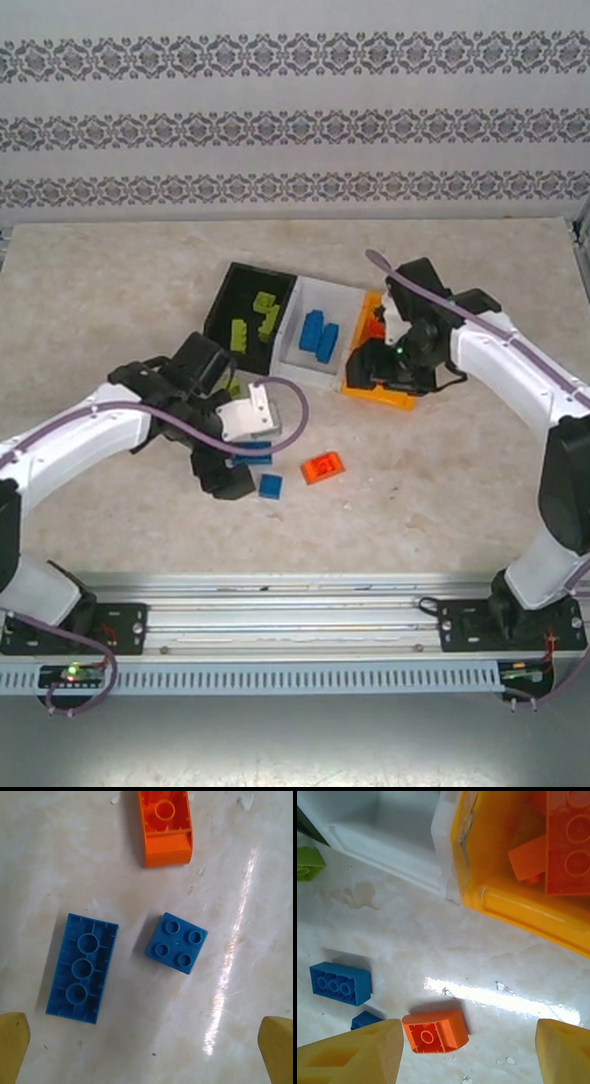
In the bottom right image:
In the wrist camera frame, the gripper points at the orange brick seen at x=434, y=1031 by going down.
Measured from the fingertips, the orange-yellow bin seen at x=560, y=922 is 79mm away.
Horizontally, the orange brick seen at x=434, y=1031 is offset from the gripper to the left.
To land the fingertips on the lime brick seen at x=297, y=862, translate the gripper 155mm to the left, 42mm up and 157mm forward.
The distance between the lens and the orange brick seen at x=434, y=1031 is 215mm.
